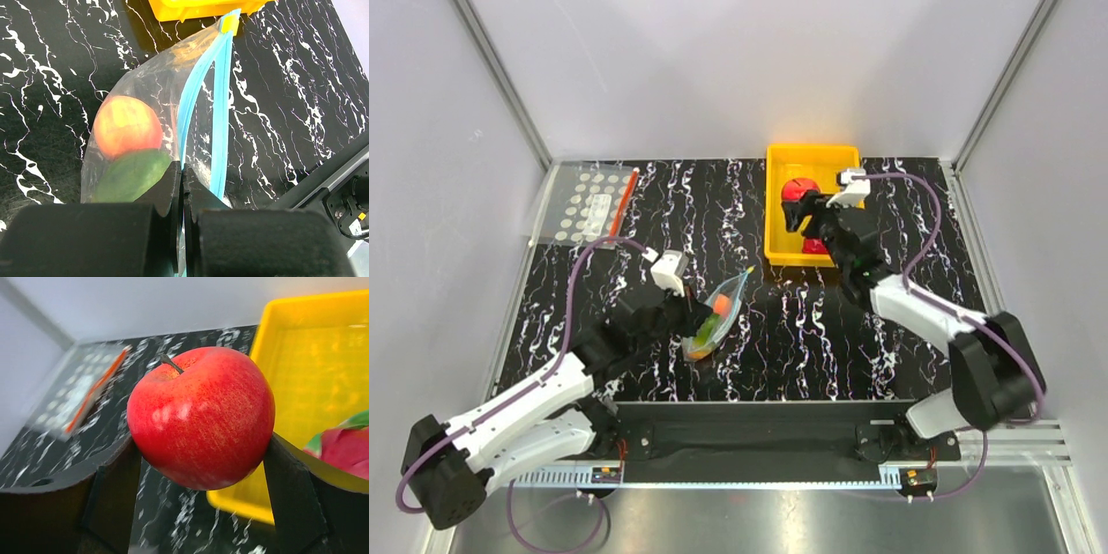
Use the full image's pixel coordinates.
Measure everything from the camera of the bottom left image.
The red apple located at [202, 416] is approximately 7.0 centimetres in width.
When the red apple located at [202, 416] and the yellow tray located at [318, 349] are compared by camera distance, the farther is the yellow tray.
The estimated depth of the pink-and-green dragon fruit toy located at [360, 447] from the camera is 23.8 centimetres.
